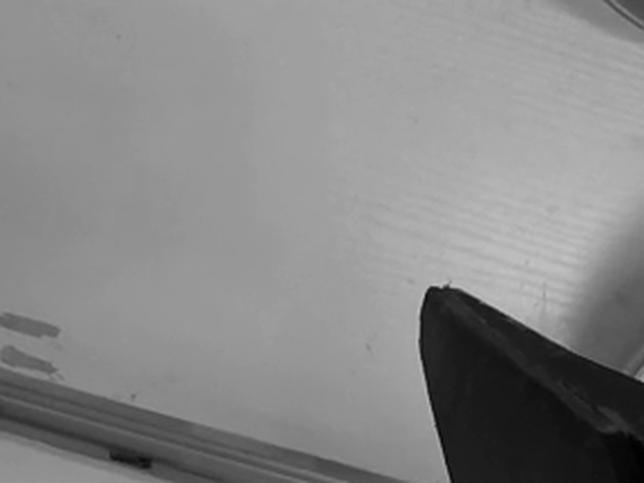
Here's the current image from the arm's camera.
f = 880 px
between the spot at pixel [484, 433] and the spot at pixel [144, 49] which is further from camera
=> The spot at pixel [144, 49].
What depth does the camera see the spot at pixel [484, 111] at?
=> Around 12.7 inches.
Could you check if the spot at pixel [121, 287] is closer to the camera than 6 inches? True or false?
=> False.
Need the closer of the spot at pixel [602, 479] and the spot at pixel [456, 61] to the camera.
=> The spot at pixel [602, 479].
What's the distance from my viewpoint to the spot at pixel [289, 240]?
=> Around 13.6 inches.
